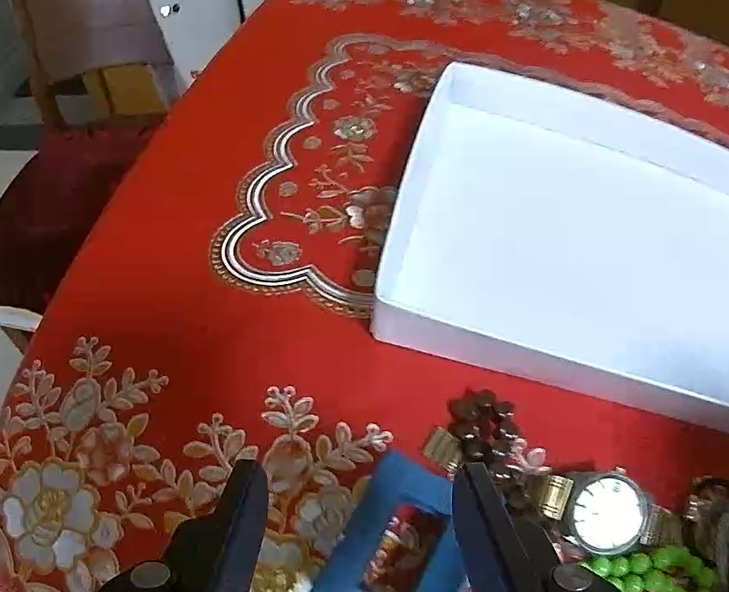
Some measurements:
> Is the camera more than 82cm away from the spot at (182, 131)?
nope
> From this vantage point, how far off is the spot at (686, 373)? Measure in centimeters.
23.6
> For this image, determine the depth of the spot at (497, 128). Measure in centimeters.
34.1
> Let me know the depth of the spot at (673, 338). Measure in centimeters.
24.8
> Does the spot at (555, 92) or the spot at (10, 545) sit farther from the camera?
spot at (555, 92)
